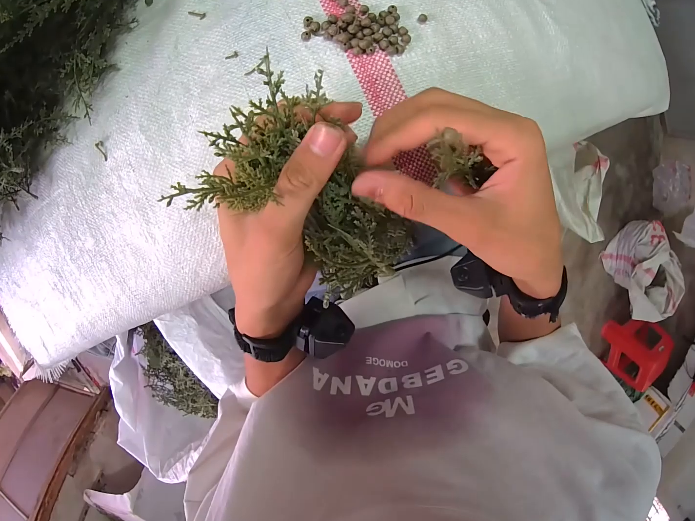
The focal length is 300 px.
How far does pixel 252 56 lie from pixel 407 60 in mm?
115

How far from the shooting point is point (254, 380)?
281 mm

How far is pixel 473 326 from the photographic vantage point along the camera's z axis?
1.185ft

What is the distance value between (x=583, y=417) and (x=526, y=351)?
0.120m

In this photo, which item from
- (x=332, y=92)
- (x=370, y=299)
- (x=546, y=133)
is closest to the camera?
(x=332, y=92)

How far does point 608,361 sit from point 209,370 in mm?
2208

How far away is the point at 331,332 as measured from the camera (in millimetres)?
212

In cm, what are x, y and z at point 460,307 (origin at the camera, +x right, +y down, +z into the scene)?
(14.9, 6.4, 37.6)

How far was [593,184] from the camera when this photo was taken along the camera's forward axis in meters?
0.485

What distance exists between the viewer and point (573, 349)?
0.226 meters

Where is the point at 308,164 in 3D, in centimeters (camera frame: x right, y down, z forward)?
(-1.7, -4.1, 12.3)

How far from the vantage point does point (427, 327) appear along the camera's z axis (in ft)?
1.139

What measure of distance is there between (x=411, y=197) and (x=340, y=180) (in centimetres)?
3.8

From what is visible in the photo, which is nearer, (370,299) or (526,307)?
(526,307)

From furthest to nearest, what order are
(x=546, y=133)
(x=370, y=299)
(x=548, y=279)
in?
1. (x=370, y=299)
2. (x=546, y=133)
3. (x=548, y=279)

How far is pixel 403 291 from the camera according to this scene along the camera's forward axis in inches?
14.16

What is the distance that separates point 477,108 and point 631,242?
1618mm

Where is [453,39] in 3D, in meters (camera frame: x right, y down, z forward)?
(0.084, -0.174, 0.179)

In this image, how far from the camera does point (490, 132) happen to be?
12.3 centimetres

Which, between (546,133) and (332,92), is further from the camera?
(546,133)

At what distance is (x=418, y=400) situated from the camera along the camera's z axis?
0.818 ft

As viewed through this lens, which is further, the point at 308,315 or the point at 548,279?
the point at 308,315

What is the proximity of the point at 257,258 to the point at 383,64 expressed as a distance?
162 mm
